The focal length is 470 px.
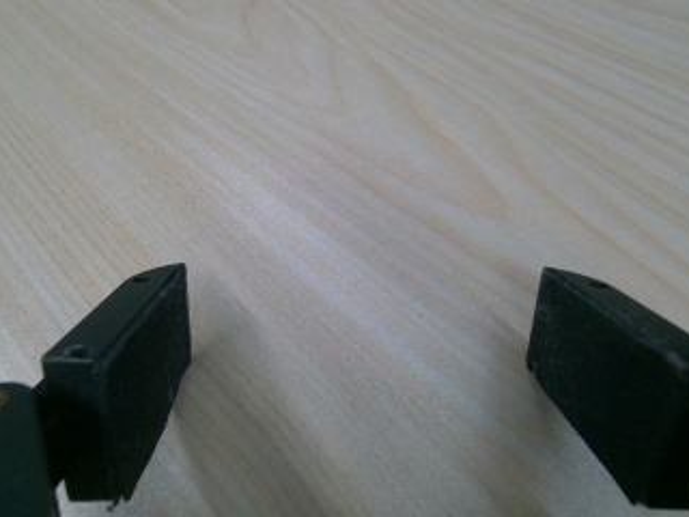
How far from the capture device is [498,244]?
0.404ft

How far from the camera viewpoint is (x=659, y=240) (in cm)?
12.6

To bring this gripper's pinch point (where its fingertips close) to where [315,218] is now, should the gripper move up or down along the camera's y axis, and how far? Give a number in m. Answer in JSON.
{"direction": "up", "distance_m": 0.019}

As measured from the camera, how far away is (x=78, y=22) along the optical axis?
0.530ft

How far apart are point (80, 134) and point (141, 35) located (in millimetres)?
48

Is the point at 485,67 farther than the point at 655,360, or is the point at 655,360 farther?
the point at 485,67

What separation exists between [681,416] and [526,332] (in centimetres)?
4.7

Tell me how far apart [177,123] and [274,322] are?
72 millimetres

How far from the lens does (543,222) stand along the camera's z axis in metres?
0.13

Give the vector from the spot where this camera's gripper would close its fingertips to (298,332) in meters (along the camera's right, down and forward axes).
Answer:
(-0.012, 0.009, -0.004)

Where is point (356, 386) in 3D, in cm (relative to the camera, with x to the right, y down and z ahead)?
(0.2, 2.8, 10.3)

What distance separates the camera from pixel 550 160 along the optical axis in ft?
0.45

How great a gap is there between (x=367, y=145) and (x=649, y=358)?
0.300ft

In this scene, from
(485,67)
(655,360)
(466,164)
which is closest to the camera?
(655,360)

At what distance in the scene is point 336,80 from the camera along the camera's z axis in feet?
0.49

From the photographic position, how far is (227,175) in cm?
13.0

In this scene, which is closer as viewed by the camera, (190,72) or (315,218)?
(315,218)

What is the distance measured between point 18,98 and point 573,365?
0.17 metres

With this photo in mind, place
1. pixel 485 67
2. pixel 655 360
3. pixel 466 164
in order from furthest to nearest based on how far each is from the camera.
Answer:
pixel 485 67, pixel 466 164, pixel 655 360

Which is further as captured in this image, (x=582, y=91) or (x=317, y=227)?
(x=582, y=91)

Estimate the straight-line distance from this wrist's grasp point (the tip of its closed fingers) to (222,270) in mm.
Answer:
32

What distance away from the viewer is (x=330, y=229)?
0.404 ft

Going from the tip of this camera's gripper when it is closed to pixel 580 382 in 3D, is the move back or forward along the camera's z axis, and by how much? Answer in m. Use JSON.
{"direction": "back", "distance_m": 0.031}

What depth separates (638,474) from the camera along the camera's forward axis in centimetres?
7.0

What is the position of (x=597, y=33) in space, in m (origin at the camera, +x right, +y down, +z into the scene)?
(0.087, -0.078, 0.167)

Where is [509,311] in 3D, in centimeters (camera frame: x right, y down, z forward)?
(3.9, 1.3, 11.4)

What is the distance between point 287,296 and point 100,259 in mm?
50
